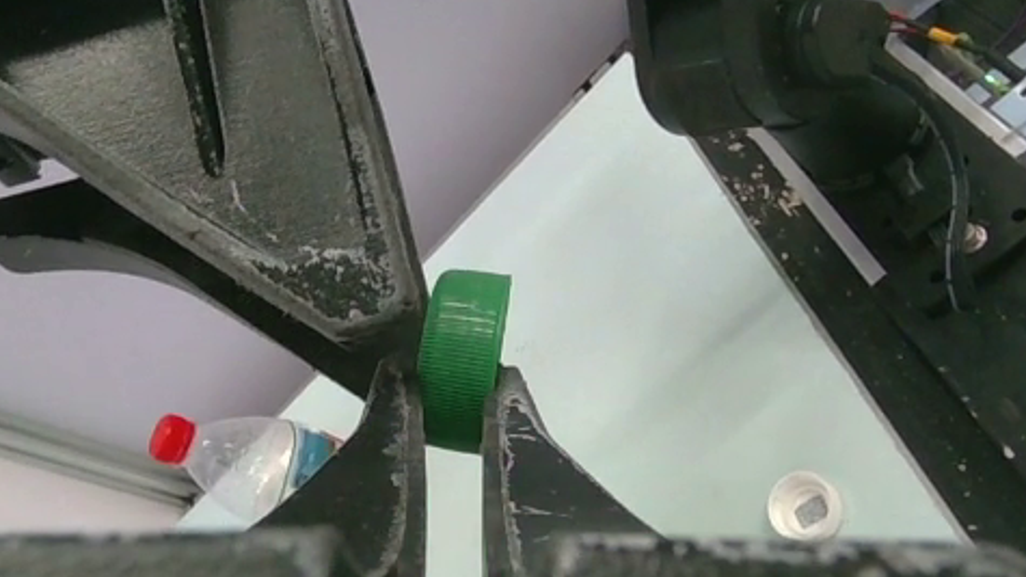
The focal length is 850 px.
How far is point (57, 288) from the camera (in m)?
0.77
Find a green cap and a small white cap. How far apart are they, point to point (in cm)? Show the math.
Green cap: pixel (469, 305), depth ≈ 13.1 cm
Small white cap: pixel (804, 502), depth ≈ 37.9 cm
Difference across the image ≈ 17.8 cm
Depth difference = 37.9 − 13.1 = 24.8 cm
Straight-line distance = √(difference across the image² + depth difference²) = √(17.8² + 24.8²) = 30.5 cm
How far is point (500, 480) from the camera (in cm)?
9.4
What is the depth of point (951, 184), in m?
0.37
